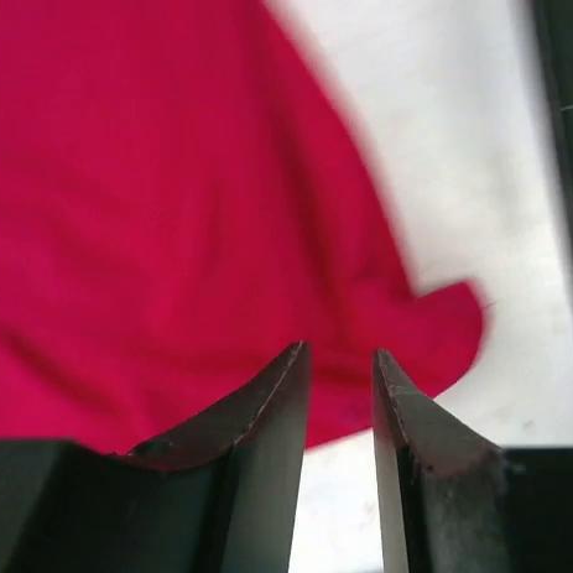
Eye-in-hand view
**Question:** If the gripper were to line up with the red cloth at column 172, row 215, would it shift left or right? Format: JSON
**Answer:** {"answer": "left"}

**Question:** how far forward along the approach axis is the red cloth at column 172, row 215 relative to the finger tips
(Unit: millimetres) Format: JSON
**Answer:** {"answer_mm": 116}

